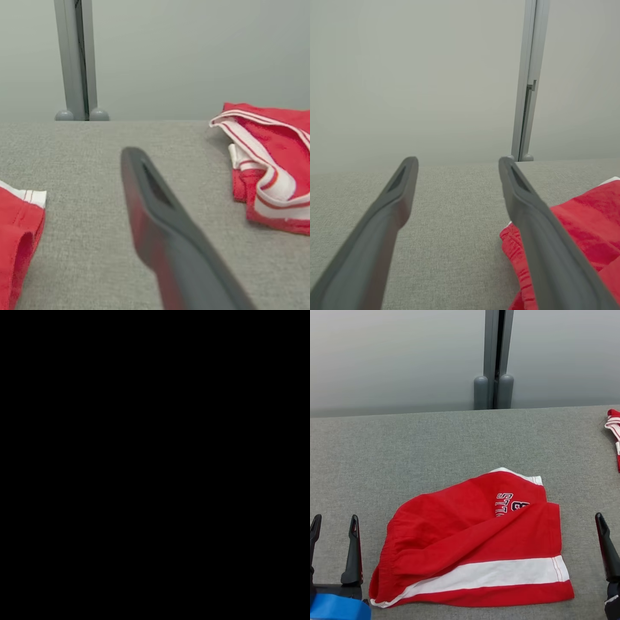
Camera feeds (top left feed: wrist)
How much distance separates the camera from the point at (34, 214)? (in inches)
The z-distance from the camera to the point at (34, 214) is 10.3 in.
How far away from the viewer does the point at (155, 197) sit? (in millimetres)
The distance between the lens and the point at (155, 197) is 90 mm.
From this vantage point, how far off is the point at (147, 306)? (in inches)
The point at (147, 306) is at a depth of 8.8 in.
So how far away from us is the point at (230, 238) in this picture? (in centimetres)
The camera is separated from the point at (230, 238) by 27.5 cm.
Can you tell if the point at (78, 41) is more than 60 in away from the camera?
no
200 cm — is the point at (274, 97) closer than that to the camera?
yes
